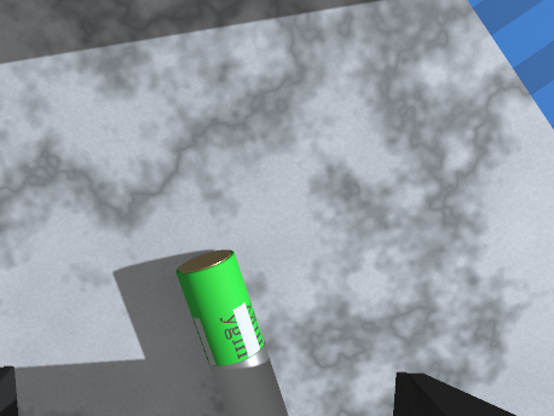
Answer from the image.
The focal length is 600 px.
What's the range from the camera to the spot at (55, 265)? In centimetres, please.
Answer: About 14.5 centimetres.
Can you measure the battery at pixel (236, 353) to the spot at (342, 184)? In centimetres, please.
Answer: Around 4.7 centimetres, point to point.
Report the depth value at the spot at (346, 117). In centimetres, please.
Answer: Roughly 14.0 centimetres.
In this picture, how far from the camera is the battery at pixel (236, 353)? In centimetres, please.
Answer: It's about 13.6 centimetres away.
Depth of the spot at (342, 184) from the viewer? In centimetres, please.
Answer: I'd estimate 14.3 centimetres.
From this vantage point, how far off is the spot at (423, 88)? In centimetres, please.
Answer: The camera is 13.9 centimetres from the spot at (423, 88).
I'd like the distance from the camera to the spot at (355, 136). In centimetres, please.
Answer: Depth: 14.1 centimetres.
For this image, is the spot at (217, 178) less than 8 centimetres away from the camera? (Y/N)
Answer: N.
